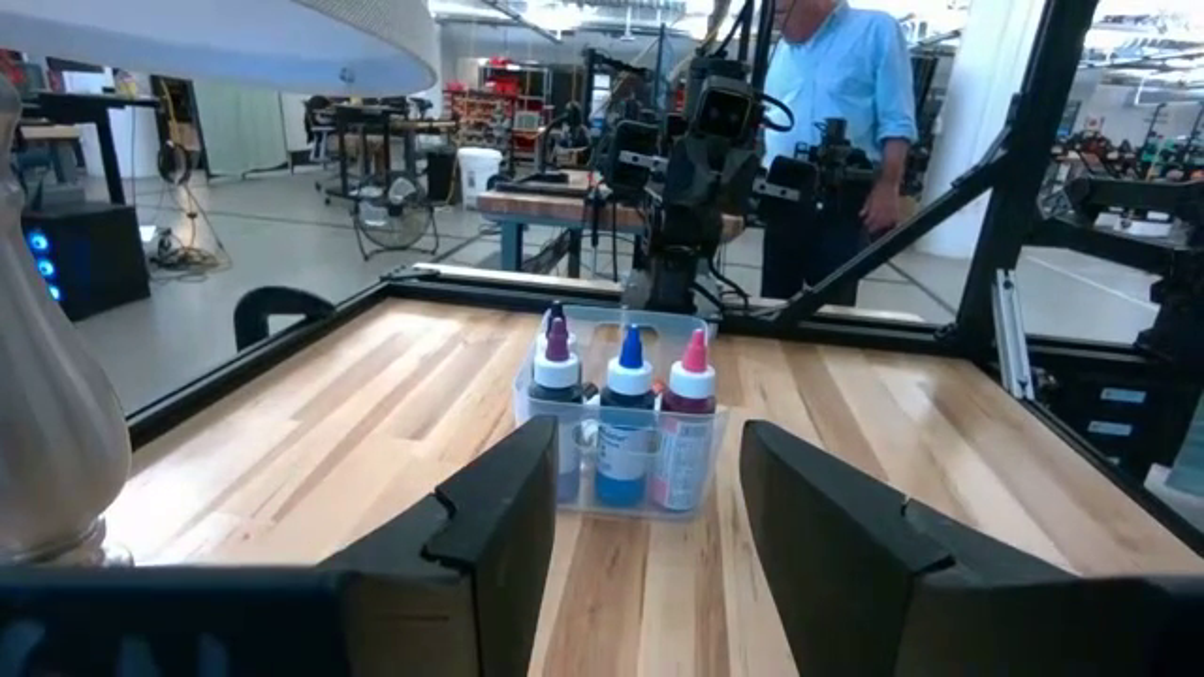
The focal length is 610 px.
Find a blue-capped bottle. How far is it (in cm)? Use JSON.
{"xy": [625, 425], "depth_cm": 35.7}
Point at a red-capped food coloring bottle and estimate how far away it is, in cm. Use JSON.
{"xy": [683, 459], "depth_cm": 36.5}
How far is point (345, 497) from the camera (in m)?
0.39
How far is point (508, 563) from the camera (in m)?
0.07
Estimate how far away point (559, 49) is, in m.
4.06
